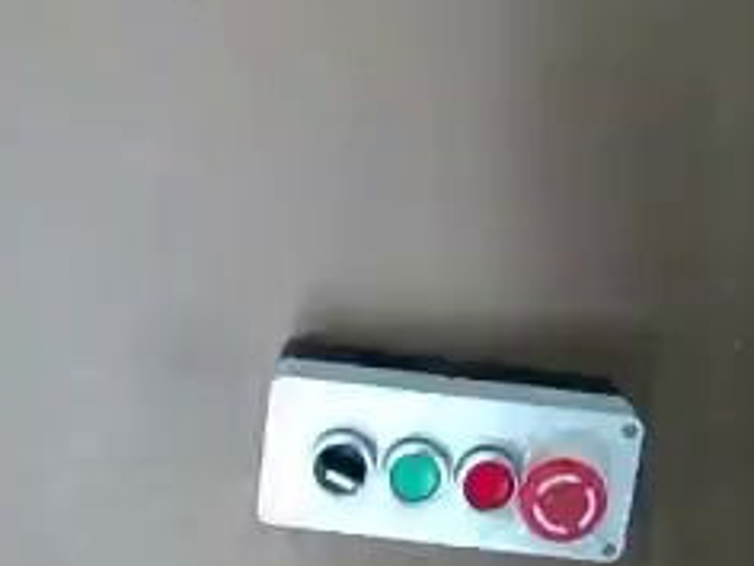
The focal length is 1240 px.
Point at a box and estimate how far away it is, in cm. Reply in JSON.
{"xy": [452, 458], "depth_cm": 55.9}
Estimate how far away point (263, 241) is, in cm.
61.1
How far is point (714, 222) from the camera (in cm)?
61.2
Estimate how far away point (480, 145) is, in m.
0.603
